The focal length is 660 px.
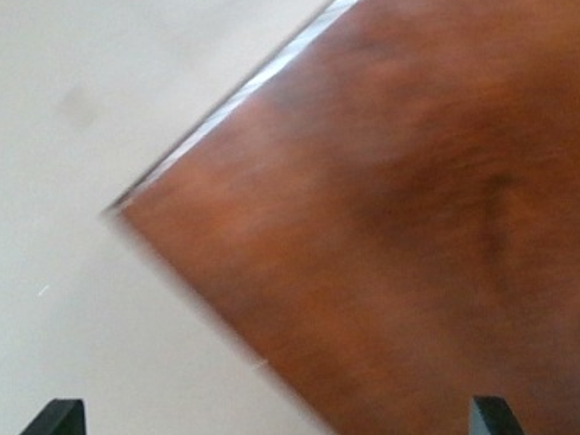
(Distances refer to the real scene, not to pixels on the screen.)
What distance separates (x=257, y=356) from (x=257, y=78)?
147 millimetres

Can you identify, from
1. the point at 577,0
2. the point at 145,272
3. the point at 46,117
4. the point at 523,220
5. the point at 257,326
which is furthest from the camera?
the point at 145,272

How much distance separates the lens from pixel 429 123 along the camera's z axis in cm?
30.6

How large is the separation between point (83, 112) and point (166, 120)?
0.222 feet

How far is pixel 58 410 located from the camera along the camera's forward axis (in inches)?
5.94

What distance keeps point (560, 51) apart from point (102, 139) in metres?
0.373

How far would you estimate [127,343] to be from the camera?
0.597 m

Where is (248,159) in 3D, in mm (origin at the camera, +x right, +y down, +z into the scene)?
(-20, -29, 318)

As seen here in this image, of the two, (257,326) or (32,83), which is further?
(32,83)

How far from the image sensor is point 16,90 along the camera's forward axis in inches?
20.90

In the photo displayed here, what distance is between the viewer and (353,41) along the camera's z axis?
0.973ft

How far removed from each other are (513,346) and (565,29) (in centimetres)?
16.3

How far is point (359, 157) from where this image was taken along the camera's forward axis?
314mm

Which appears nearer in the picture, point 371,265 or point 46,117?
point 371,265

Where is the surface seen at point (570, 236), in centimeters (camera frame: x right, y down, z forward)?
(14.0, 1.0, 31.9)

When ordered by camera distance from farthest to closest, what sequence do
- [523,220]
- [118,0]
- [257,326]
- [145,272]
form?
[145,272]
[118,0]
[257,326]
[523,220]

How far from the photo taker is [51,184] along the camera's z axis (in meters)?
0.554

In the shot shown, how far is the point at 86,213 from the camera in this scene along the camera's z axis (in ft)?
1.839

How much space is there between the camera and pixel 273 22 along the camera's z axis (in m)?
0.497

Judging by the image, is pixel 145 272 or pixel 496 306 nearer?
pixel 496 306

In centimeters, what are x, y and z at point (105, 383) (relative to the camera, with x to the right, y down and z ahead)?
(-16.7, 15.0, 61.2)

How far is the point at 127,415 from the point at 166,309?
0.382 feet

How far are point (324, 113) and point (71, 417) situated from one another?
19.5cm
